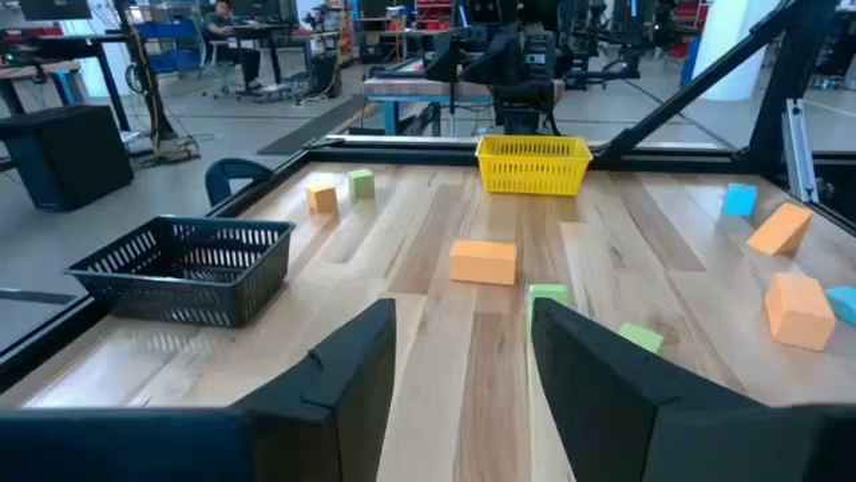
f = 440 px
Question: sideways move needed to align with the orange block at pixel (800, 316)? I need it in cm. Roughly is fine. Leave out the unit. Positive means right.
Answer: +26

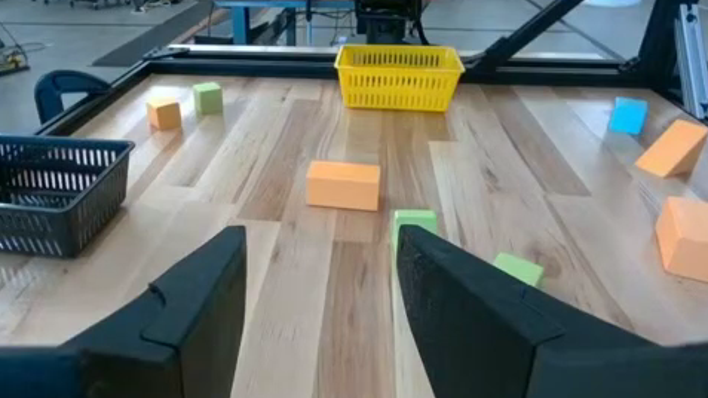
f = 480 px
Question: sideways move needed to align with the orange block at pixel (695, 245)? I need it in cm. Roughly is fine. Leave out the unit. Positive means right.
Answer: +26

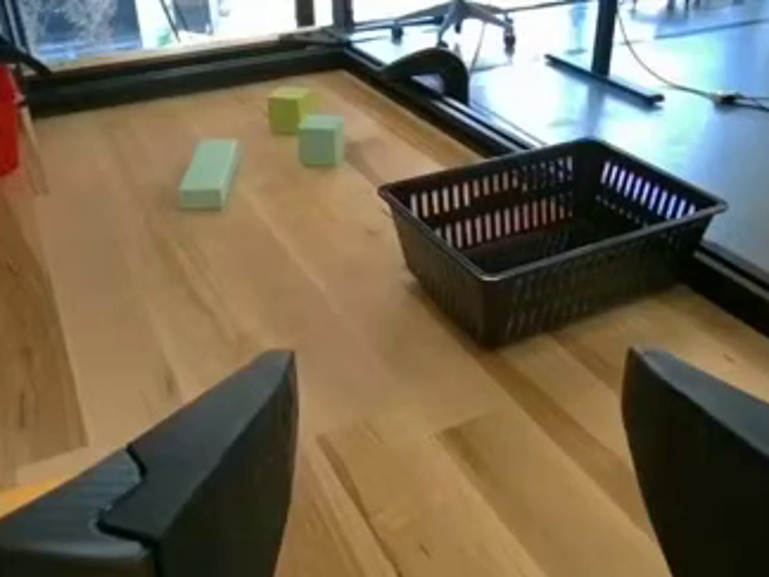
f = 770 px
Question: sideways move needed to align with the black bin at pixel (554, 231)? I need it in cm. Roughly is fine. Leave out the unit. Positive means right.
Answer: +9

